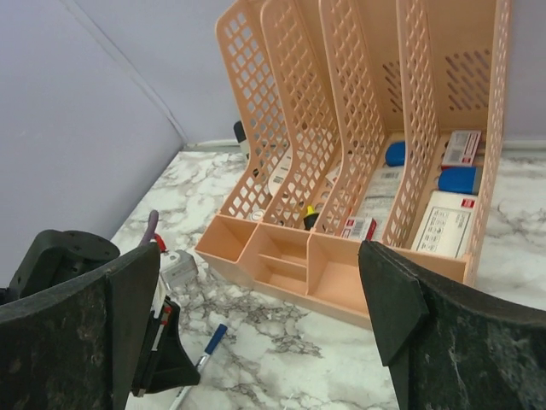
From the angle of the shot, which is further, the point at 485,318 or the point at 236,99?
the point at 236,99

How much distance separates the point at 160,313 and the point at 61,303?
29.8 centimetres

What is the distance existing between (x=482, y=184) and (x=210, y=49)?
1.595 ft

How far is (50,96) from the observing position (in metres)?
0.640

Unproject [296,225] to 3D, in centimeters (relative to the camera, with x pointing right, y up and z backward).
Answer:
(3.3, -2.8, -51.0)

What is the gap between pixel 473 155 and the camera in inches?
17.53

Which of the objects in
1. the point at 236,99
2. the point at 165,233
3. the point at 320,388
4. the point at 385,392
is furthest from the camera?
the point at 165,233

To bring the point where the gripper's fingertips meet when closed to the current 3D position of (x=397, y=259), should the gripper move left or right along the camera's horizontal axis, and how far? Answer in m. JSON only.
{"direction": "right", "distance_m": 0.049}

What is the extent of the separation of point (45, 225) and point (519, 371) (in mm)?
780

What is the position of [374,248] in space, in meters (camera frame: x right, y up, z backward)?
(0.039, -0.016, -0.130)

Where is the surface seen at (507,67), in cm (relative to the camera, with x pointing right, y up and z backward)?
(27.3, 16.3, -39.0)

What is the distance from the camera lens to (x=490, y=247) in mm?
382

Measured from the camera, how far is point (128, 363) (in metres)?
0.115

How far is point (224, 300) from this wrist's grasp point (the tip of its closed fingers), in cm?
37.5

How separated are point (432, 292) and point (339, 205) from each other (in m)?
0.356

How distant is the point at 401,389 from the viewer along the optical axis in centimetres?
10.3

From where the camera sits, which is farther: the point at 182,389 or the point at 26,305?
the point at 182,389

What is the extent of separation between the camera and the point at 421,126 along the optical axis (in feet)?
1.349

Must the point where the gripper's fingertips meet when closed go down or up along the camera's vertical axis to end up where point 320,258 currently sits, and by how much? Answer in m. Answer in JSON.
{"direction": "down", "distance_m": 0.045}

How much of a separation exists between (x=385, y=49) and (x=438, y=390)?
448 mm

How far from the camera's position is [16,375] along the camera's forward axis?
6.5 centimetres

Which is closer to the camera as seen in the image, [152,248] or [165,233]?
[152,248]

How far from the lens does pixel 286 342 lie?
417 mm

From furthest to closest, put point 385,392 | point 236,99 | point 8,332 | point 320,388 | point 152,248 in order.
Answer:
point 236,99
point 320,388
point 385,392
point 152,248
point 8,332

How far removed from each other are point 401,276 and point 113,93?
31.12 inches

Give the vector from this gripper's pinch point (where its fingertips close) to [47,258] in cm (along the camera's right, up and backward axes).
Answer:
(-18.5, -2.5, -13.1)

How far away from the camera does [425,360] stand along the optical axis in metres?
0.087
